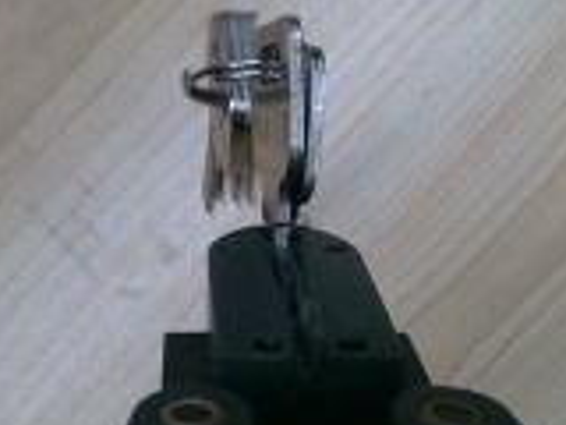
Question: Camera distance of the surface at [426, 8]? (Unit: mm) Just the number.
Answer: 225

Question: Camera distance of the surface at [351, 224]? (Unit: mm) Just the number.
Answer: 218

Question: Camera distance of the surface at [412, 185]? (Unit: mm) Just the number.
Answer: 219

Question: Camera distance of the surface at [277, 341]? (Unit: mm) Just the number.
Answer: 83

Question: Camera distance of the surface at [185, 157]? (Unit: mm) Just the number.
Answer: 221

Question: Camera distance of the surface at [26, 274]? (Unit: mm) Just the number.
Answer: 217

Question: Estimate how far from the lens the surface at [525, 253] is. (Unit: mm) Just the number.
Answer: 216

